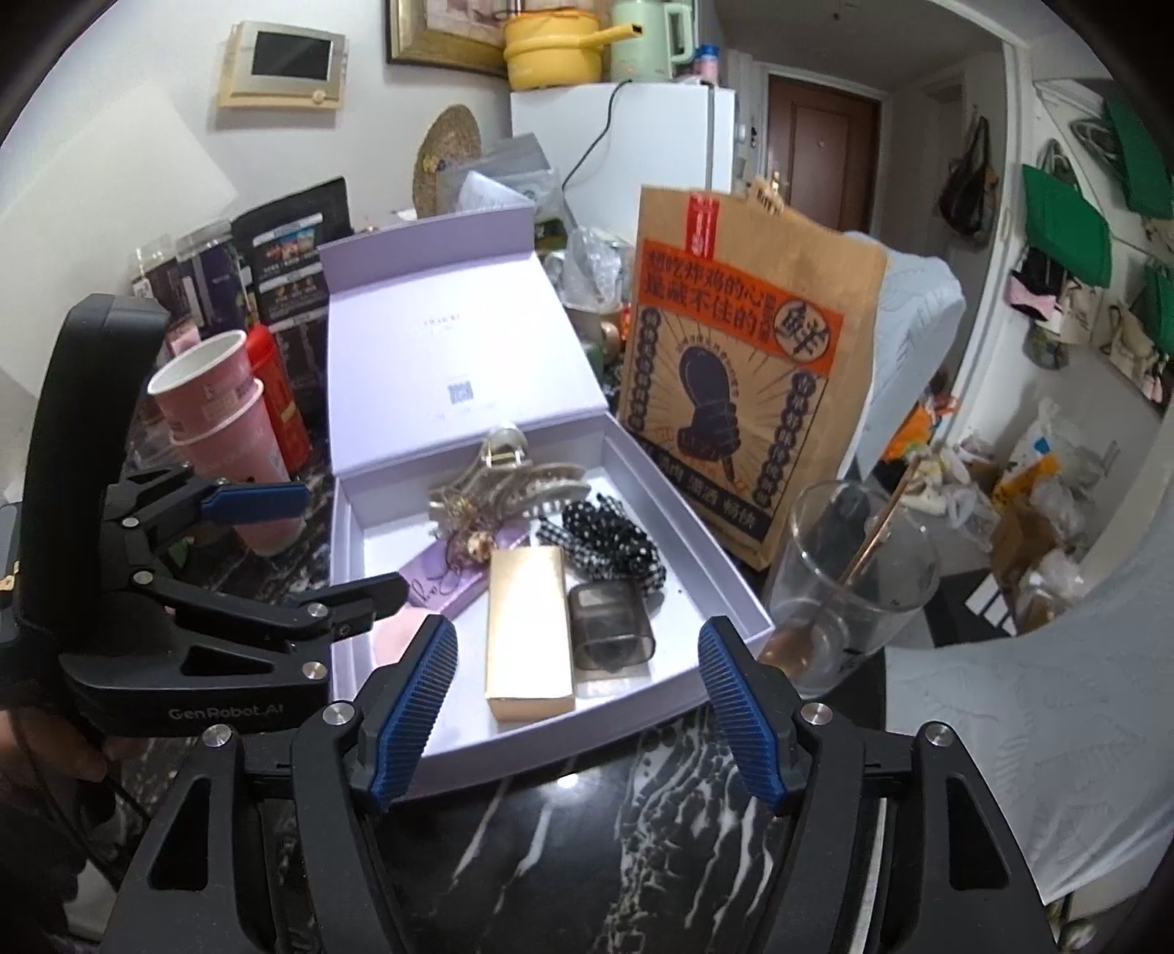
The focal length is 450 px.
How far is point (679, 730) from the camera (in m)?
0.23
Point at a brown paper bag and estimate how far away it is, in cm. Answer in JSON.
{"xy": [742, 366], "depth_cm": 24.9}
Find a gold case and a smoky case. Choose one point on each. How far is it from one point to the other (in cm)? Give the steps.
Gold case: at (529, 630), depth ≈ 23.1 cm
Smoky case: at (613, 624), depth ≈ 23.8 cm
Gap across the image ≈ 4.5 cm
Depth gap = 23.8 - 23.1 = 0.7 cm
Total distance = sqrt(gap across the image^2 + depth gap^2) = sqrt(4.5^2 + 0.7^2) = 4.6 cm
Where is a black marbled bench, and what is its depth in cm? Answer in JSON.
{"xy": [587, 821], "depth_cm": 19.0}
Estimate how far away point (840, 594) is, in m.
0.16
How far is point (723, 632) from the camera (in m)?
0.10
